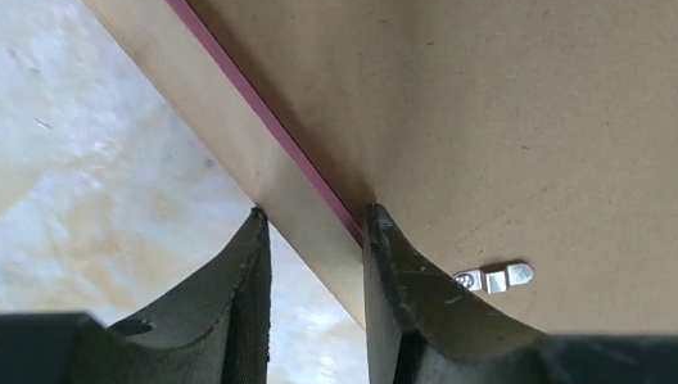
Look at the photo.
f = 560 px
Q: What's the as-the-crow-flies distance from pixel (658,226) to pixel (53,171)?
Options: 84.2 cm | 38.7 cm | 17.8 cm
A: 17.8 cm
Q: What's the depth of pixel (669,238) in this frame?
Options: 11.2 cm | 17.5 cm | 7.1 cm
A: 17.5 cm
Q: distance from camera to pixel (204,9)?
Options: 20.0 cm | 13.2 cm | 30.3 cm | 46.0 cm
A: 13.2 cm
Q: Which is nearer to the camera, would you say: pixel (156,45) or pixel (658,226)?
Options: pixel (658,226) | pixel (156,45)
A: pixel (156,45)
Q: From this vantage point, how far off is pixel (382,376)?
Options: 10.0 cm | 6.6 cm
A: 10.0 cm
Q: What's the z-distance of pixel (53,171) from the camera?
Options: 15.0 cm | 31.7 cm
A: 15.0 cm
